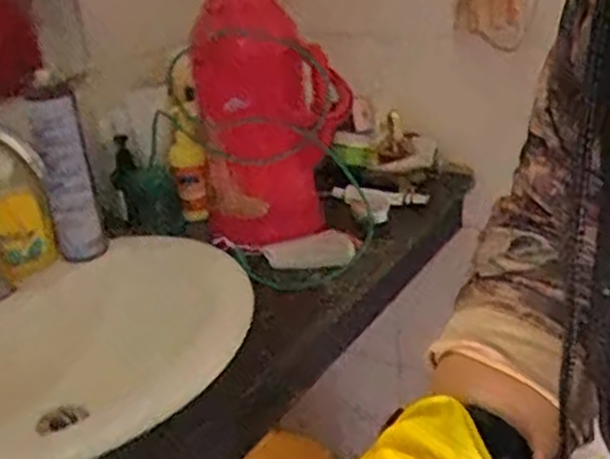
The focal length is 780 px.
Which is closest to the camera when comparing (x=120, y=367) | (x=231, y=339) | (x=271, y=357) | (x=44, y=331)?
(x=271, y=357)

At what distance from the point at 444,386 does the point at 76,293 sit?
0.787 meters

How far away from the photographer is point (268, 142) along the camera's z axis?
1006 millimetres

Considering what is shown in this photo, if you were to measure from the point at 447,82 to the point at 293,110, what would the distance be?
0.290m

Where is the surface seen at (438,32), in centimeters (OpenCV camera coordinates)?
(19.9, -29.3, 114.9)

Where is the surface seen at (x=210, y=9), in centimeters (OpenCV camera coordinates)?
(-12.2, -28.3, 99.4)

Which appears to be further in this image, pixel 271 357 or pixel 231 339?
pixel 231 339

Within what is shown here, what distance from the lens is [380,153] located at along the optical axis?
121.8 centimetres

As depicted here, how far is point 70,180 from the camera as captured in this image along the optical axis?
38.83 inches

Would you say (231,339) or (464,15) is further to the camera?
(231,339)

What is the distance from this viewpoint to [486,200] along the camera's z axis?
1247 millimetres

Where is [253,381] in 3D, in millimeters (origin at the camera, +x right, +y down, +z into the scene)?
(-55, 163, 836)

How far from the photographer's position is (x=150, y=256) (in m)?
1.182

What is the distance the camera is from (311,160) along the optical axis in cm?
104.5

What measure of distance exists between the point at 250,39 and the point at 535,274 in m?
0.691

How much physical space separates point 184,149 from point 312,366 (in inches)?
15.72

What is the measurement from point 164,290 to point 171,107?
0.300 m

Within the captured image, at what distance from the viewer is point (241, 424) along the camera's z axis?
2.706 feet

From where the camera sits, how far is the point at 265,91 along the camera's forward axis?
100.0 centimetres

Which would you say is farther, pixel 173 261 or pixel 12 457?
pixel 173 261

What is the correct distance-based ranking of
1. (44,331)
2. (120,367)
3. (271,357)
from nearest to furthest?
(271,357) → (44,331) → (120,367)

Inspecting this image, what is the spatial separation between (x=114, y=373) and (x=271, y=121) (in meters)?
0.442

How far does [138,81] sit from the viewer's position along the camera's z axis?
1238mm
